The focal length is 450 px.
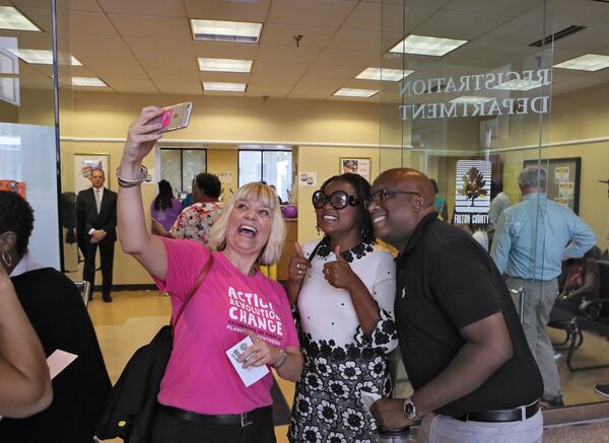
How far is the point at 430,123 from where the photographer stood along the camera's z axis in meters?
2.81

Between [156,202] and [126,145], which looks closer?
[126,145]

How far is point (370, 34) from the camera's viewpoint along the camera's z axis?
4.48m

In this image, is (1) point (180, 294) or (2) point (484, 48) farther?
(2) point (484, 48)

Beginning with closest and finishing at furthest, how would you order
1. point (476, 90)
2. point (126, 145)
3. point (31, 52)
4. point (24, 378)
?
point (24, 378) < point (126, 145) < point (31, 52) < point (476, 90)

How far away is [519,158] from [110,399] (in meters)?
2.45

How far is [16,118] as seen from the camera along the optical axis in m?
2.12

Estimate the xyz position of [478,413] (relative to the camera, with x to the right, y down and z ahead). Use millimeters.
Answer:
(499, 550, 1299)

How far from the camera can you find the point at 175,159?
11.1m

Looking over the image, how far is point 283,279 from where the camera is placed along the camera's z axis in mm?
7648

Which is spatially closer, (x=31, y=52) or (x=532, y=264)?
(x=31, y=52)

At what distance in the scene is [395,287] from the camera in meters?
1.53

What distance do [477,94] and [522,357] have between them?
1835mm

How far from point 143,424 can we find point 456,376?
0.85 meters

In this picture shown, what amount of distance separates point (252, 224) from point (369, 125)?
6906 mm

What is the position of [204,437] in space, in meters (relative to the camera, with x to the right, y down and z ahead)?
(-0.27, 0.59, 1.23)

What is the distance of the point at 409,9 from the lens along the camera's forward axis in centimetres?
292

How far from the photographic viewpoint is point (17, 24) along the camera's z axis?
229 centimetres

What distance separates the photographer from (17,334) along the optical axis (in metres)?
0.86

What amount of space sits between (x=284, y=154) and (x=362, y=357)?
10.2 m

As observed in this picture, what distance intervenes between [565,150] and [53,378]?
757 cm

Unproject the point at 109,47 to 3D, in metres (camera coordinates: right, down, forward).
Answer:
(-2.09, -1.87, 4.85)

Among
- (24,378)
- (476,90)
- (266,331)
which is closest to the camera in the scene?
(24,378)
